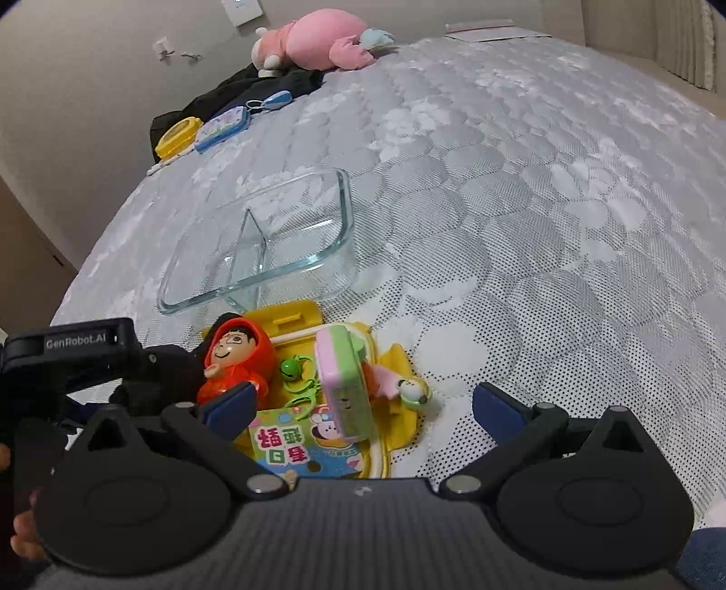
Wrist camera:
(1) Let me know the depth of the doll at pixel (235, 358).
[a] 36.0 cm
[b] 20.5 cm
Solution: [b]
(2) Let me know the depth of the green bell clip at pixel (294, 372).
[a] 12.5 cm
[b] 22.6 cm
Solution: [b]
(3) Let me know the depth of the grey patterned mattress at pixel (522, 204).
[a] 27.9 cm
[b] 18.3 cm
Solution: [a]
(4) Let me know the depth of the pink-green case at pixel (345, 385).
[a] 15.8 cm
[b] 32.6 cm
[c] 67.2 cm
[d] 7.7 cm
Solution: [a]
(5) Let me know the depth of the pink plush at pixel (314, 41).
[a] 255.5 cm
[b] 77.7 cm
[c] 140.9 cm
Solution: [b]
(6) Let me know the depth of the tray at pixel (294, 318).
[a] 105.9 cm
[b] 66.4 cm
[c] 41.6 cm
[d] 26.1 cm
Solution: [d]
